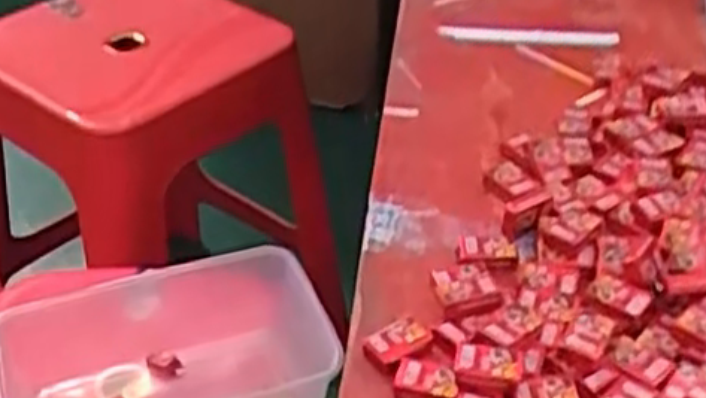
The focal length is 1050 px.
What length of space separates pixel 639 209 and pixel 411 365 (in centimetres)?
14.1

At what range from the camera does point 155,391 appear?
80.9cm

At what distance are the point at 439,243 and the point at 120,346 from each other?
408 mm

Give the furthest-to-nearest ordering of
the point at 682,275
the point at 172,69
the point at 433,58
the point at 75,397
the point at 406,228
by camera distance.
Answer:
the point at 172,69
the point at 75,397
the point at 433,58
the point at 406,228
the point at 682,275

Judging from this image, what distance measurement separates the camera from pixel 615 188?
0.500m

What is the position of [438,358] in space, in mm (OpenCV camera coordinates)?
(35, 65, 424)

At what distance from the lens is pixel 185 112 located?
0.943 m

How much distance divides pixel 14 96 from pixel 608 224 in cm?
66.3

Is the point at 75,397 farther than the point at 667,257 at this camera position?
Yes

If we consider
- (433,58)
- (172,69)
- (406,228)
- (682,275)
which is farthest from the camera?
(172,69)

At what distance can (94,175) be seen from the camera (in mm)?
1087

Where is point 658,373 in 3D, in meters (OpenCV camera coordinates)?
(0.120, 0.068, 0.411)

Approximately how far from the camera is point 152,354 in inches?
31.99

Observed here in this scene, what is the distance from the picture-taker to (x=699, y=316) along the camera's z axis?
0.424 m

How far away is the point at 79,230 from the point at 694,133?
0.895 metres

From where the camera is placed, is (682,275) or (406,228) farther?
(406,228)

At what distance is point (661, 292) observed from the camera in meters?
0.434

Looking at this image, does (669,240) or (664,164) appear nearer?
(669,240)

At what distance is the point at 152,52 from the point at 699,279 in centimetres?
69.9

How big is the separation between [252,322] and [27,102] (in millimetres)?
315

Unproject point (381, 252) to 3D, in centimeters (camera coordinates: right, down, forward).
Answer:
(1.3, 2.5, 48.3)

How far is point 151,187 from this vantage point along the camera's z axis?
109.8cm

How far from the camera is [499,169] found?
51.2 centimetres
